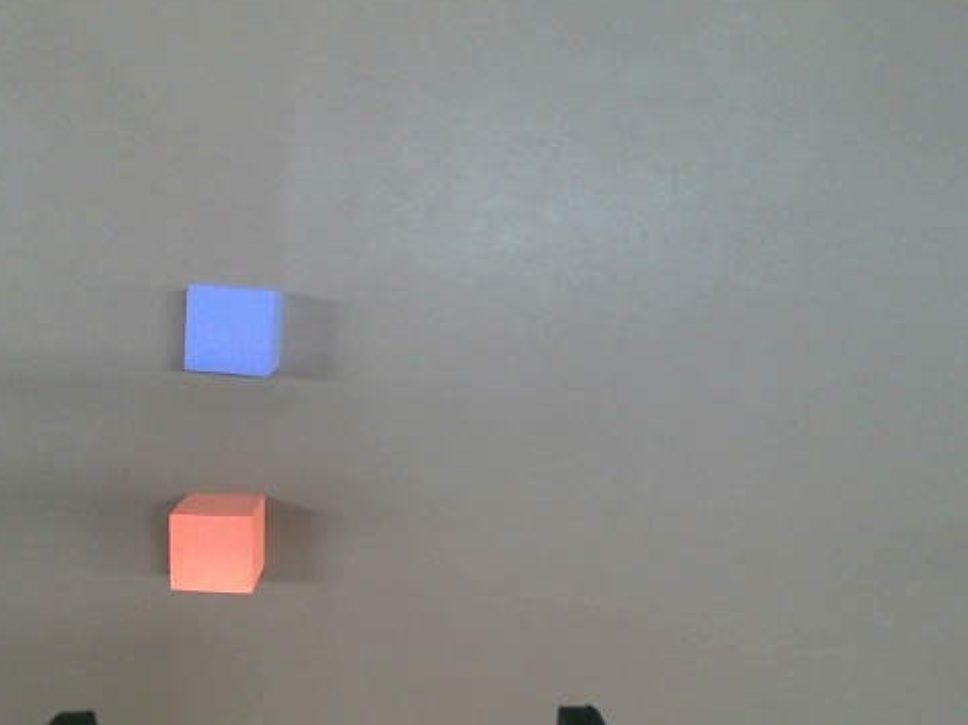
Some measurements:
If the camera were level and pointing due south, would the orange block at x=217, y=527 be toward the east or west?
Answer: East
Which half of the photo, right or left, would you crop off to keep the blue block at x=235, y=324?
Answer: Right
Should someone push the blue block at x=235, y=324 leftward, as the camera sees it, to bring it within the gripper's reach?
Answer: No
Would the orange block at x=217, y=527 have to move rightward in the picture to reach its centre?
Answer: Yes
